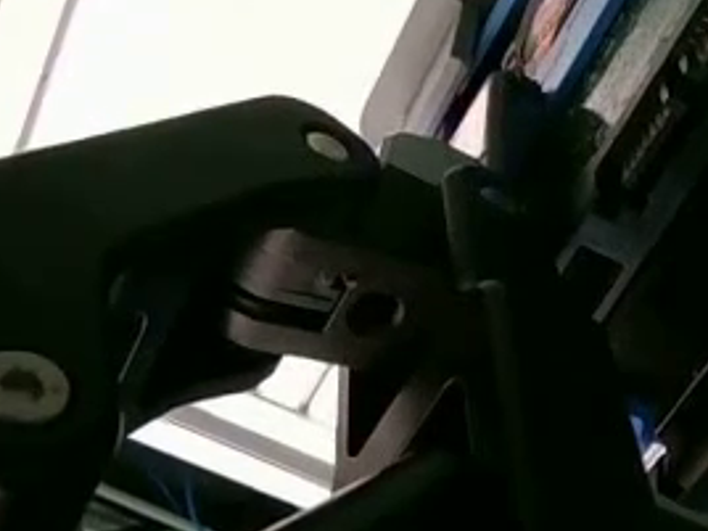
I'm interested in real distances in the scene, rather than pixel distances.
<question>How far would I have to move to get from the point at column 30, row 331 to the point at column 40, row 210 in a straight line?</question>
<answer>roughly 1.5 centimeters</answer>
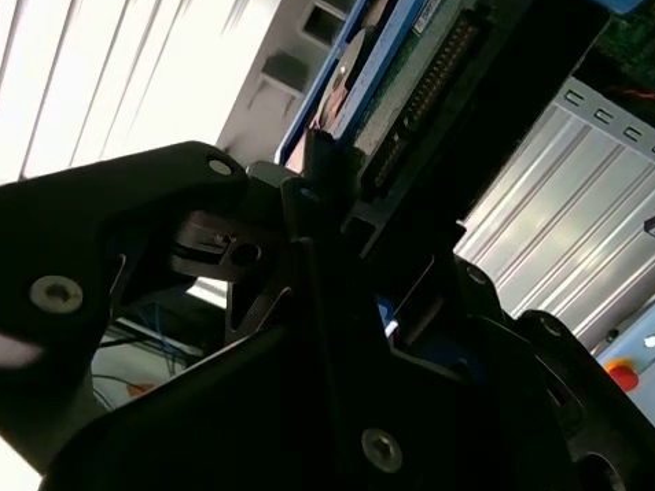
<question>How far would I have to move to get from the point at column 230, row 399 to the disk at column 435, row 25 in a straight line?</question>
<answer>roughly 8.8 centimeters</answer>
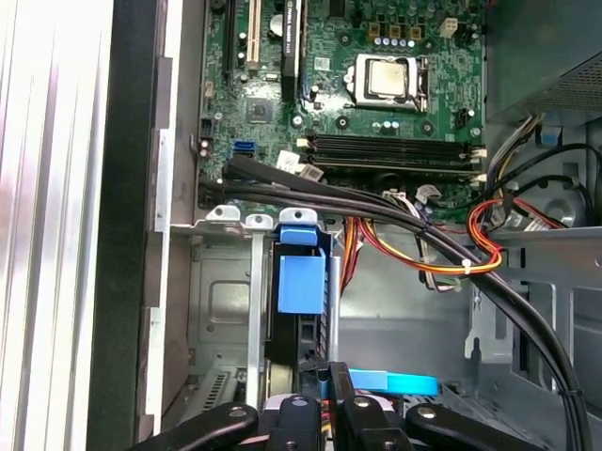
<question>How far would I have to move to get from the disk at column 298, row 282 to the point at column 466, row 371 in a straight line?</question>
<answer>roughly 24.1 centimeters</answer>
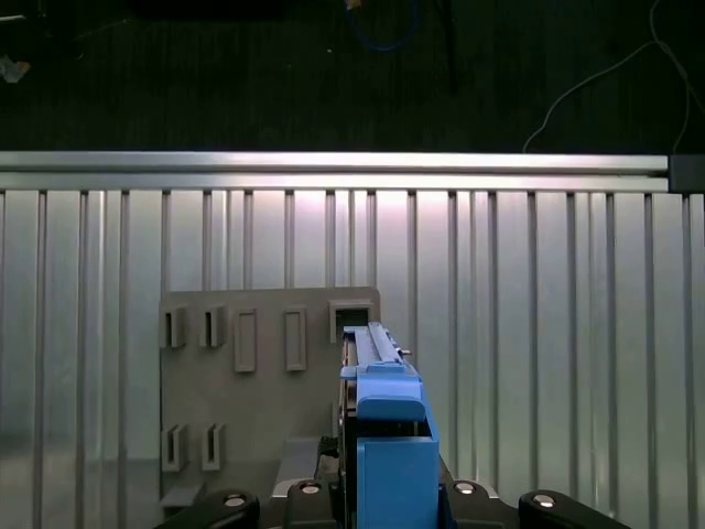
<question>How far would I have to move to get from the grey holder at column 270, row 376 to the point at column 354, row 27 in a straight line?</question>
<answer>roughly 113.0 centimeters</answer>
